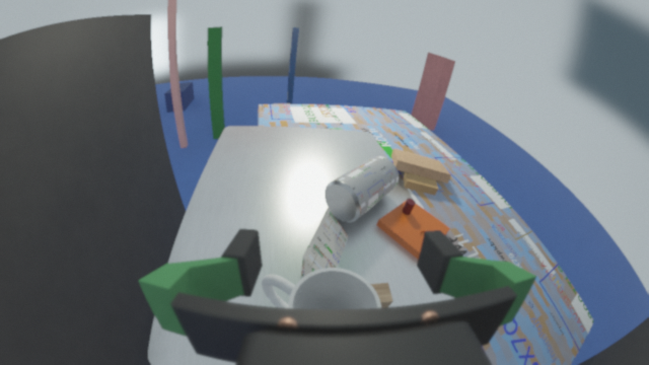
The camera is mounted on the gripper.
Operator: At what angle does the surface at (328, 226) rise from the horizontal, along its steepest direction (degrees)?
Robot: about 48°
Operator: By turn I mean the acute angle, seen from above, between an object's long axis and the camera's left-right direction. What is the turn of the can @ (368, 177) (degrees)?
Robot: about 47°
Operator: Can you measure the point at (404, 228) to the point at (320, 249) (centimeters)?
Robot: about 13.9 centimeters
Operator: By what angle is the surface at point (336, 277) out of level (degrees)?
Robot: about 90°
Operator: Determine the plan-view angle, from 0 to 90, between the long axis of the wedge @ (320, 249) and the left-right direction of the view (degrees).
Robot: about 71°
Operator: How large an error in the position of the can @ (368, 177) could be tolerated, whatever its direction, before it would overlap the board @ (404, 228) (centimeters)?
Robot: about 2.1 centimeters
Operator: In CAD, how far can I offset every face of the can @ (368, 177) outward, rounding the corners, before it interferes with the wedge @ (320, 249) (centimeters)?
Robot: about 1.6 centimeters
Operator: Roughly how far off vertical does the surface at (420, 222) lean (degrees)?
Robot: about 90°
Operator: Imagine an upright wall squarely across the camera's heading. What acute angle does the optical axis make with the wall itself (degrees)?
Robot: about 53°
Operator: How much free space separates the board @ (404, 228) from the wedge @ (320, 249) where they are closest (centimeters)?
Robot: about 5.2 centimeters
